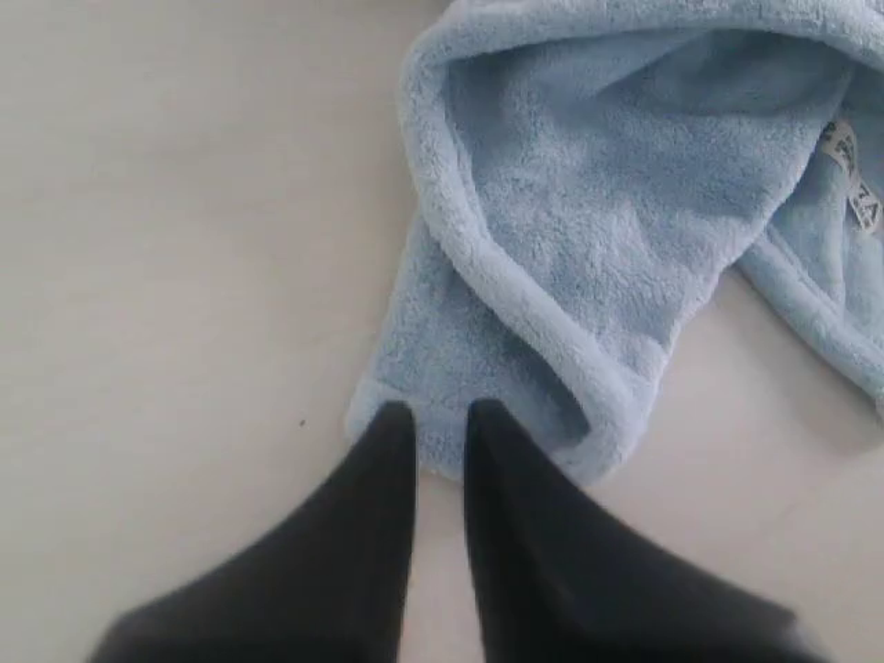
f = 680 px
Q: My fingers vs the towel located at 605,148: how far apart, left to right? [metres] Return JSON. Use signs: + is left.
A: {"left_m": -0.065}
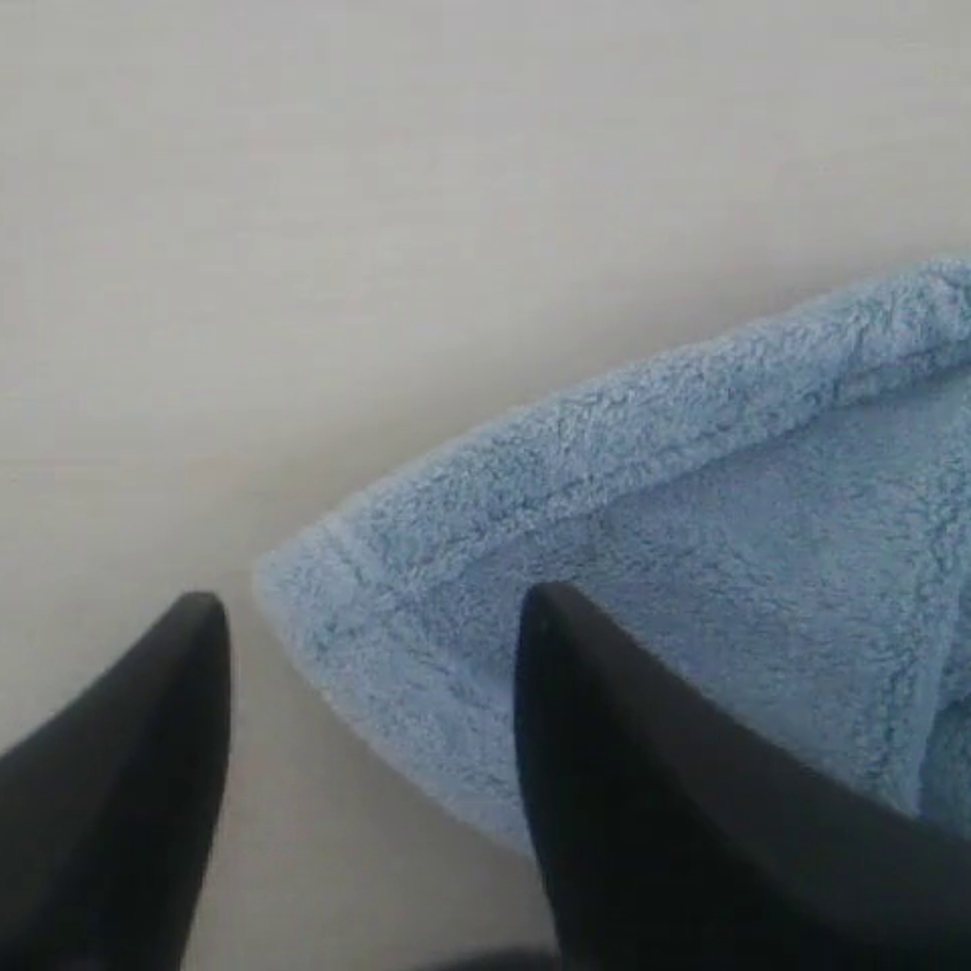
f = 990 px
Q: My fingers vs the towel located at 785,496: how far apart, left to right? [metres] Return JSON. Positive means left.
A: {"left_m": -0.075}
